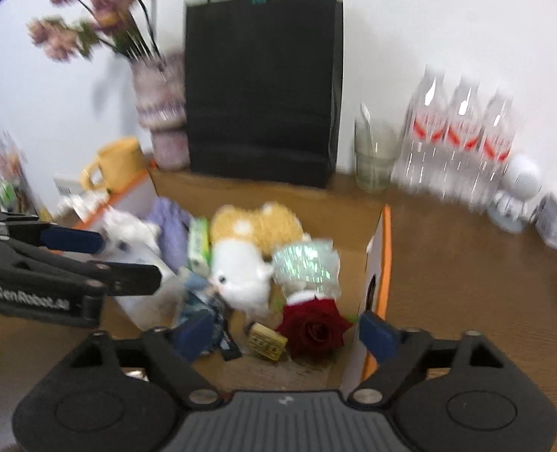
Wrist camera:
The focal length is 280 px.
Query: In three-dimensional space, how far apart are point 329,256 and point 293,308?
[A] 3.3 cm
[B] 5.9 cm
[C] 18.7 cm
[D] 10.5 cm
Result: B
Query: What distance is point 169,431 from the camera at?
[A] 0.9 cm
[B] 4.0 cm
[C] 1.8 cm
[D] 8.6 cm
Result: B
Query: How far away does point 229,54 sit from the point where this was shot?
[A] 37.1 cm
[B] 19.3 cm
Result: A
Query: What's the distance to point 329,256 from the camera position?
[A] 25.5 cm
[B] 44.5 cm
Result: A
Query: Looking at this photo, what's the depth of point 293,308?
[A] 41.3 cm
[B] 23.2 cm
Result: B
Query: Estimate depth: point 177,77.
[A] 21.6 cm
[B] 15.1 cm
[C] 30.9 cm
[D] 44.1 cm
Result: D
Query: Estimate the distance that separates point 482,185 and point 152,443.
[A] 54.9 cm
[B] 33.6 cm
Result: A
